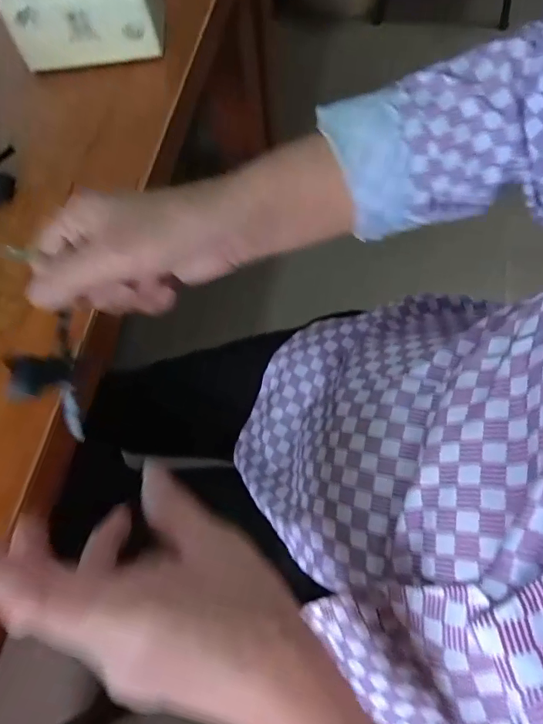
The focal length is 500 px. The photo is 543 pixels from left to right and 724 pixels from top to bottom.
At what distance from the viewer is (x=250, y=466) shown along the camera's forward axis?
0.41 meters

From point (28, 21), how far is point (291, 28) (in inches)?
41.20

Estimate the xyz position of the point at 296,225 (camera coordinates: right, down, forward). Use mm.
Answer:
(15, -81, 293)

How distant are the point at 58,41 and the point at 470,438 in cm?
50.1

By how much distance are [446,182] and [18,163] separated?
36.2 cm

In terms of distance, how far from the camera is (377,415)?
0.30 meters

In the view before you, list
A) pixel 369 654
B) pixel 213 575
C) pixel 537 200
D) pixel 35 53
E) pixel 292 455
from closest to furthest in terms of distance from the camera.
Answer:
1. pixel 213 575
2. pixel 369 654
3. pixel 537 200
4. pixel 292 455
5. pixel 35 53

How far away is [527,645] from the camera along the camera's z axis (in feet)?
0.58

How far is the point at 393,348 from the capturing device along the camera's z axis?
13.71 inches

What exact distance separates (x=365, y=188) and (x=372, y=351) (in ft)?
0.39

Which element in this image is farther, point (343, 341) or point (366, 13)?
point (366, 13)

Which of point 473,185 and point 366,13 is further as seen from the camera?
point 366,13

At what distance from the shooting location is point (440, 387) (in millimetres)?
295

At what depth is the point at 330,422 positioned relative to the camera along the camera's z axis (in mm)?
332

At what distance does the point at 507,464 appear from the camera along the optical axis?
0.754 feet

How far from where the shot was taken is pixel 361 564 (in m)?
0.28

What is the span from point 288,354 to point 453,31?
136.1 centimetres

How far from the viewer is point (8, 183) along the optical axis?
0.43 m

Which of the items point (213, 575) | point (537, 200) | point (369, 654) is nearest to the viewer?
point (213, 575)

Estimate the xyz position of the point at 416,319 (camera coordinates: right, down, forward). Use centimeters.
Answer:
(12.2, -3.6, 41.6)

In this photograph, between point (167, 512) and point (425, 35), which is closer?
point (167, 512)

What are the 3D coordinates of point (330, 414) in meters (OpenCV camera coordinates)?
(0.040, 0.035, 0.335)

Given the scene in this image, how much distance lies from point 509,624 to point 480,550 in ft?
0.15
